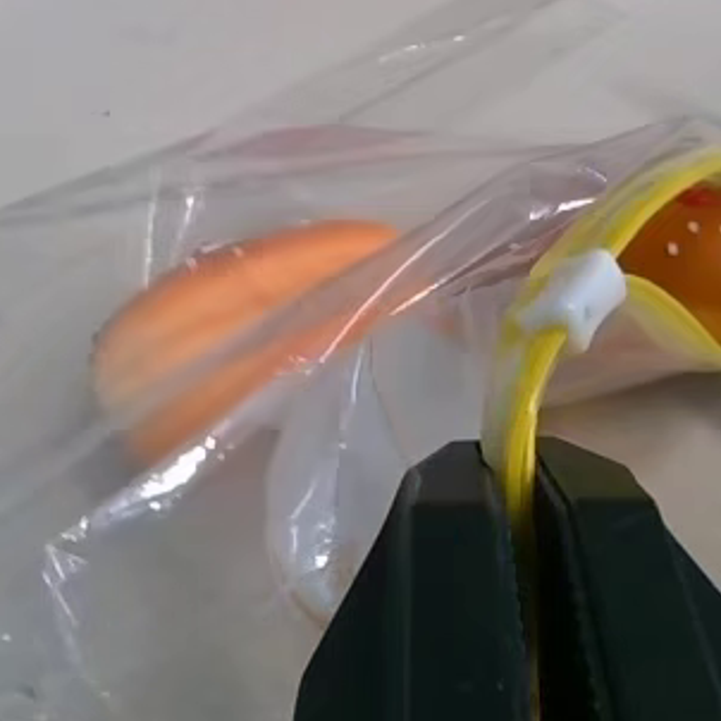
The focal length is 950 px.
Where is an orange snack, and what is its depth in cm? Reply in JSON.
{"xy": [227, 290], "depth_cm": 19.9}
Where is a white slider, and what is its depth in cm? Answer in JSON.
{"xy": [583, 294], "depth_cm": 9.3}
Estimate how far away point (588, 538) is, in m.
0.07
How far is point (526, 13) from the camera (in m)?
0.33
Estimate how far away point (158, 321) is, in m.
0.20
